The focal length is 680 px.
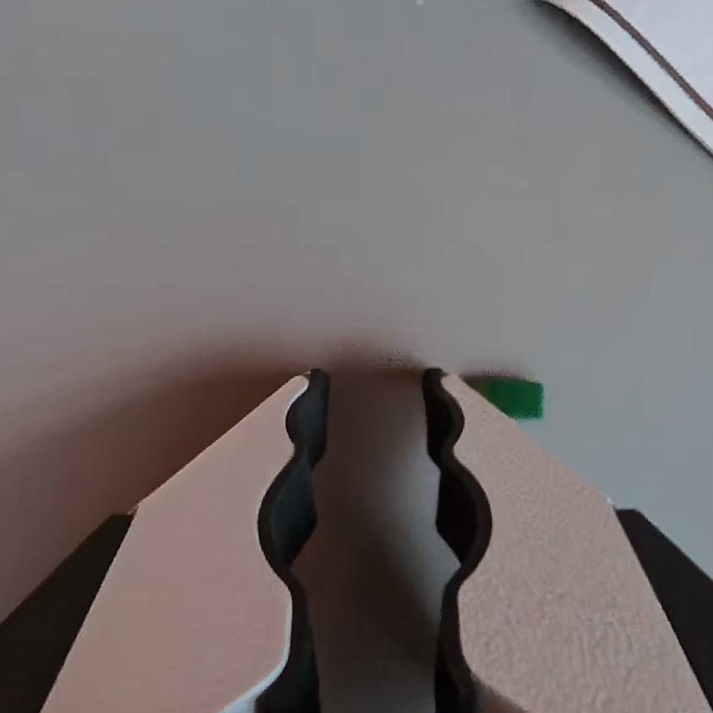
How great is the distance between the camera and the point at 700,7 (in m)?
0.176

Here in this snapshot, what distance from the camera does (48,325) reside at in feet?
0.591

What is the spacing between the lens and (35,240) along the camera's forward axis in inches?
7.50

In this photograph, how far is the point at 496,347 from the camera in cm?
15.7

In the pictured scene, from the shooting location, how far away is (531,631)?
0.073 metres

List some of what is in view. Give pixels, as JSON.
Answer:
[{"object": "small bright-green loose brick", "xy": [510, 397]}]

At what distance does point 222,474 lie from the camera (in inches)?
4.01
